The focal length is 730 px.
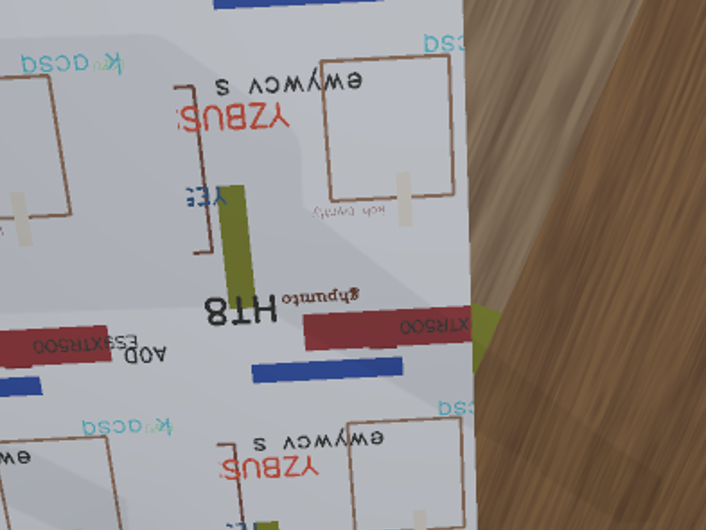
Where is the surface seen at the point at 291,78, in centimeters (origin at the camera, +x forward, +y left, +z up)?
(12.8, 1.1, 3.3)

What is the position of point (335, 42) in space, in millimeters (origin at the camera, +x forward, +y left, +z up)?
(126, 3, 39)

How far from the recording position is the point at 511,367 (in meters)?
0.143

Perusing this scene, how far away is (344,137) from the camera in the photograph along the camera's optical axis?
13.0cm

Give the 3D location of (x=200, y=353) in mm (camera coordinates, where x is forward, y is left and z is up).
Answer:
(144, 29, -17)

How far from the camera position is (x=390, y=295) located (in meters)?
0.139

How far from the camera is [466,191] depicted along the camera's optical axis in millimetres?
132

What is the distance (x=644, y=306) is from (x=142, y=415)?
99 millimetres

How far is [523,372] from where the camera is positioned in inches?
5.64

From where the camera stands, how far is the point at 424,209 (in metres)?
0.134

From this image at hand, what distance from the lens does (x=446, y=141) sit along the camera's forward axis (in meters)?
0.130

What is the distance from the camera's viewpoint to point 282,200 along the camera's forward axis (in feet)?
0.441

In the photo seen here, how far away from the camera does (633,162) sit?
13.0 cm
